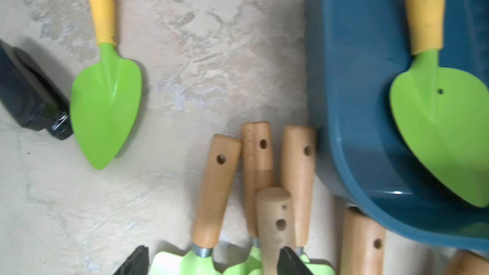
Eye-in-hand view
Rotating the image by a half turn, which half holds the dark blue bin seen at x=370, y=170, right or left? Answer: left
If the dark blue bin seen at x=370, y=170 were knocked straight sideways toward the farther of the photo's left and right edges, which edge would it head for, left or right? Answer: left
